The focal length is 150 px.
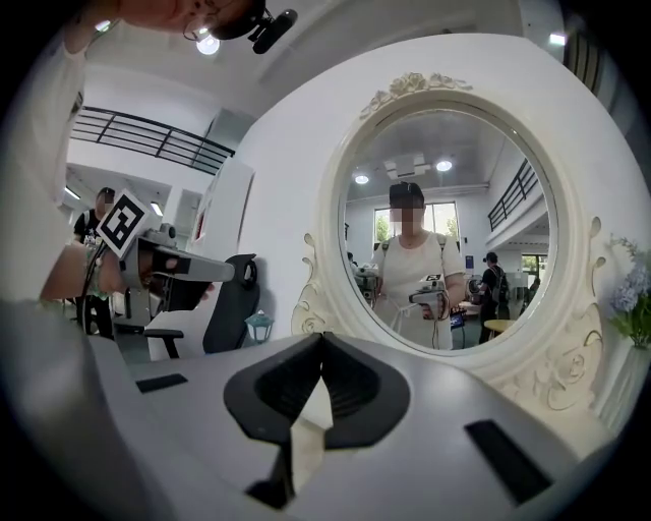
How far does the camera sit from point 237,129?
328.0 centimetres

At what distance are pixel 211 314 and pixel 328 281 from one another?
1036 millimetres

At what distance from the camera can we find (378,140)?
0.339 m

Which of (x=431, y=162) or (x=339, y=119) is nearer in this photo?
(x=431, y=162)

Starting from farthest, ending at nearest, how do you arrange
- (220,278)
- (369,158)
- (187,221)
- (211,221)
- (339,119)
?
1. (187,221)
2. (211,221)
3. (339,119)
4. (369,158)
5. (220,278)

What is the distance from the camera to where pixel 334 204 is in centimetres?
36.4

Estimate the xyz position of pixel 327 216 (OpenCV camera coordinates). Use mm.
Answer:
(1, -101, 360)

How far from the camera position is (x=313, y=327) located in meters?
0.326

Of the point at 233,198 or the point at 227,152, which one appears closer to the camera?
the point at 233,198

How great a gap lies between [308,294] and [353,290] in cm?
12.0

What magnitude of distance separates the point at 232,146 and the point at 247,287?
14.964ft

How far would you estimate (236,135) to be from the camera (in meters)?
3.266

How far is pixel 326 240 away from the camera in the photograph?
1.145 ft

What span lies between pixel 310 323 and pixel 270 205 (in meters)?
0.708

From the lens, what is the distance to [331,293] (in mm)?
318

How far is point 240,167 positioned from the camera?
3.469 ft

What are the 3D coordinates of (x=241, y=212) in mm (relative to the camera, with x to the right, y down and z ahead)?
(-666, -363, 1091)

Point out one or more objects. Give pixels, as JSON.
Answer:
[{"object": "mirror", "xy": [448, 235]}]
